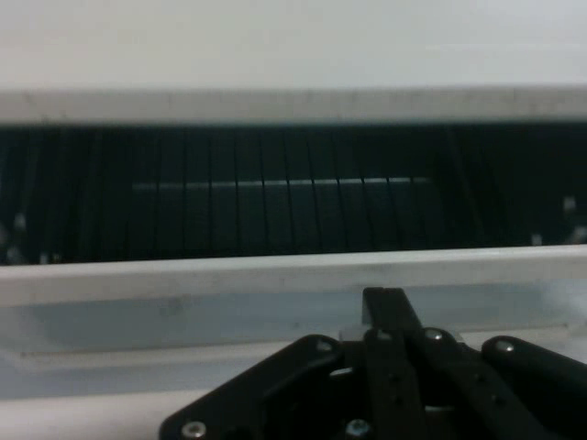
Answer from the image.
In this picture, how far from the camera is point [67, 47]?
Approximately 209 millimeters.
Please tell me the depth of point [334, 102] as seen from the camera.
The depth is 216 millimeters.
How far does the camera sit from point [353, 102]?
About 218 millimeters.
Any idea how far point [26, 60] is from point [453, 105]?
I'd say 163 millimeters.
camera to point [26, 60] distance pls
Point [26, 60] sits about 204 millimeters away.
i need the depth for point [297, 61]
Point [297, 61] sits about 216 millimeters away.
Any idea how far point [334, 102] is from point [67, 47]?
~102 millimeters
